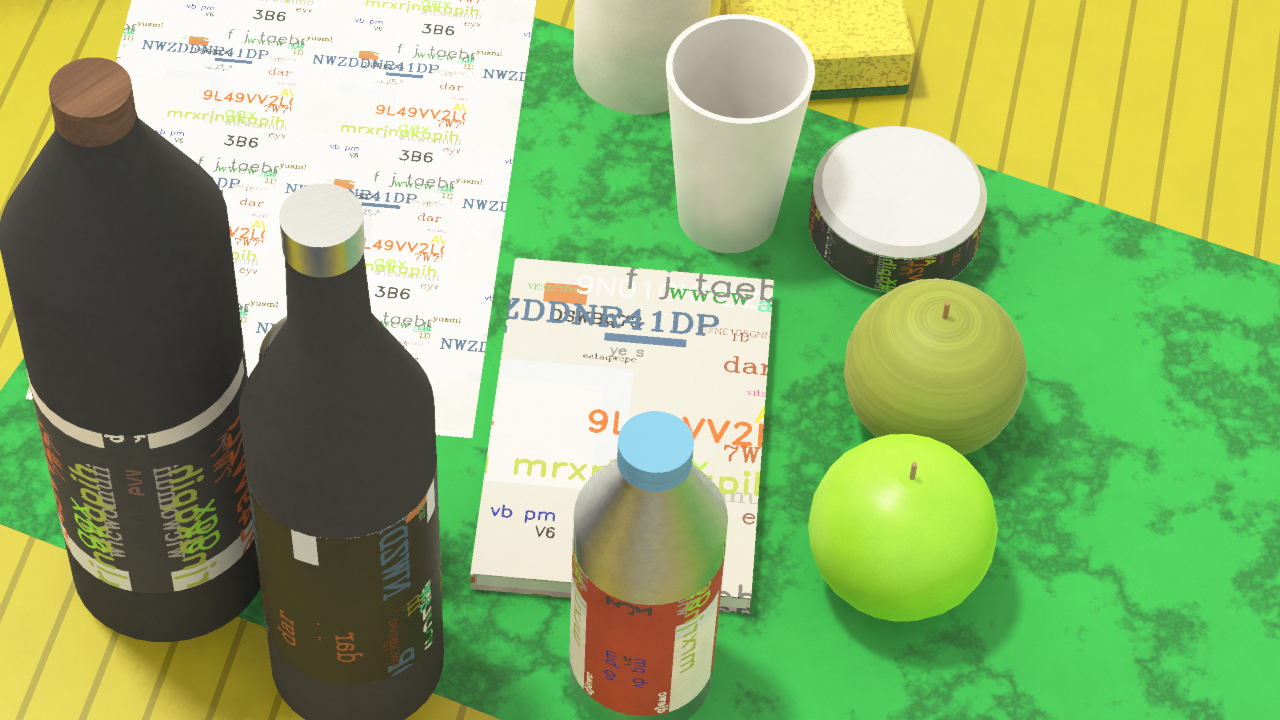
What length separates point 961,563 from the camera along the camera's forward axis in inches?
49.14

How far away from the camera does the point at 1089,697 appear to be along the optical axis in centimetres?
127.5

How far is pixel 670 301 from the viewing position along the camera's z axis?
4.547 feet

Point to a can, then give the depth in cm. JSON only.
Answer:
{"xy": [896, 207], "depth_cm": 139.8}

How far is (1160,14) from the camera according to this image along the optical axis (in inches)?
60.35

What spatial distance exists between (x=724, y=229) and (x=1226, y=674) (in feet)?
1.058

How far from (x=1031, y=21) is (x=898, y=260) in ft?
0.687

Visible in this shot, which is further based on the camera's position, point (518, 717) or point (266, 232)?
point (266, 232)

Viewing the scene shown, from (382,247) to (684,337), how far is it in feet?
0.524

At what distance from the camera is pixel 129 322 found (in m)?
1.097

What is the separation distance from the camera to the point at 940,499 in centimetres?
124.5

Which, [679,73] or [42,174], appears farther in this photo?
[679,73]

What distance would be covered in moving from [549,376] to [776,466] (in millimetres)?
114

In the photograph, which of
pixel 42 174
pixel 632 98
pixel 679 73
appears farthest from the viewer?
pixel 632 98

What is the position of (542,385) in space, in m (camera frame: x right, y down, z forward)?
(-0.046, 0.012, 1.353)

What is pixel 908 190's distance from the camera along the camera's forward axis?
1405 millimetres

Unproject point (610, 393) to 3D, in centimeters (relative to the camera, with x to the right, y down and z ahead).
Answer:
(-1.4, 1.6, 135.1)

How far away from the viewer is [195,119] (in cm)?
146.3
